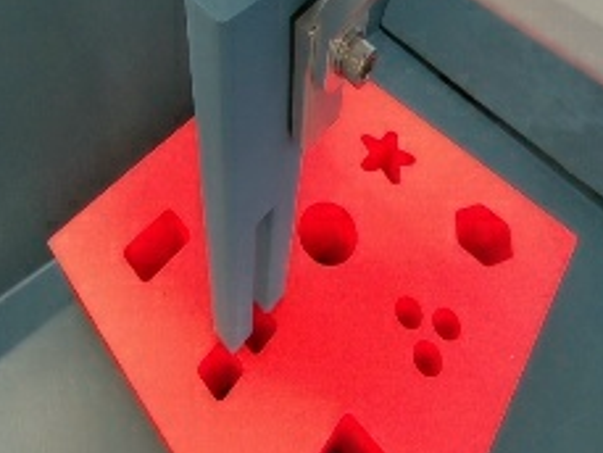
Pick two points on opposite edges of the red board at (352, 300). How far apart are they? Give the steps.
Real size: about 24.1 cm
Opposite edges: (153, 421), (522, 198)
Apparent size = sqrt((522 - 153)^2 + (421 - 198)^2) = 431 px
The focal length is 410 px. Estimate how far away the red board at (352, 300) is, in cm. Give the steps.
Distance = focal length * real size / apparent size = 410 * 24.1 / 431 = 22.9 cm
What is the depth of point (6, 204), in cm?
26.1
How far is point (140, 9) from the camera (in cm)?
28.0
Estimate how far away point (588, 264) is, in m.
0.299
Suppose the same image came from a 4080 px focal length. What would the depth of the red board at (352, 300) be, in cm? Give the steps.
Distance = focal length * real size / apparent size = 4080 * 24.1 / 431 = 228.1 cm
